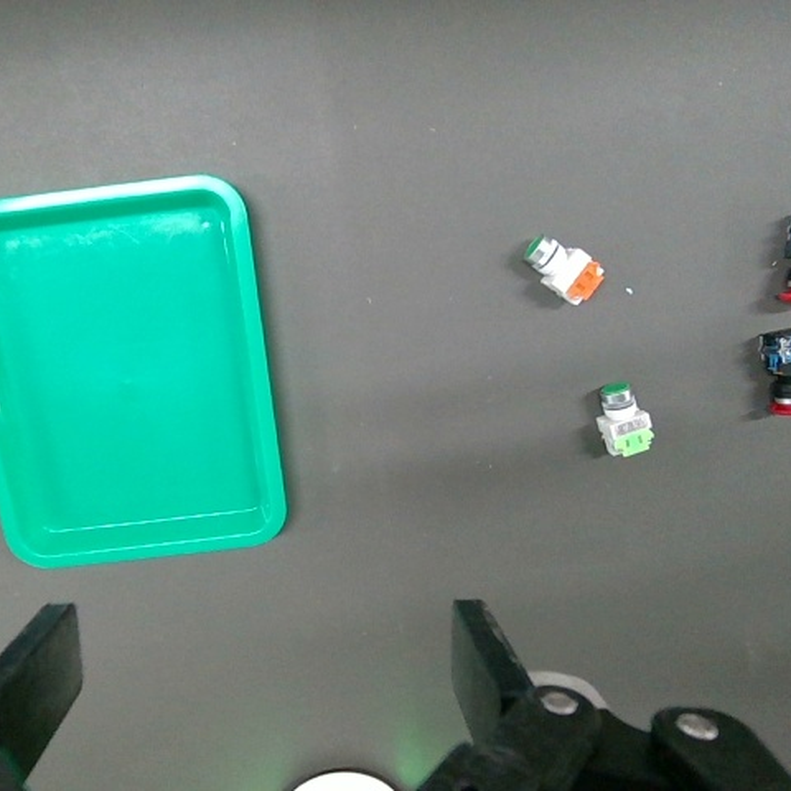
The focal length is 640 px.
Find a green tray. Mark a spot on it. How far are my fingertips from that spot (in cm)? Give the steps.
Where the fingertips would meet: pixel (268, 644), depth ≈ 16.4 cm
Green tray: pixel (252, 332), depth ≈ 54.7 cm
Forward = object depth - fingertip depth = 54.7 - 16.4 = 38.3 cm
Right of the fingertips ≈ -3.7 cm
Down from the fingertips ≈ -12.3 cm
Total distance = √(forward² + right² + down²) = √(38.3² + (-3.7)² + (-12.3)²) = 40.4 cm
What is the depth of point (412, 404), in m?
0.60
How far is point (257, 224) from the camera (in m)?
0.55
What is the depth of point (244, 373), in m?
0.58
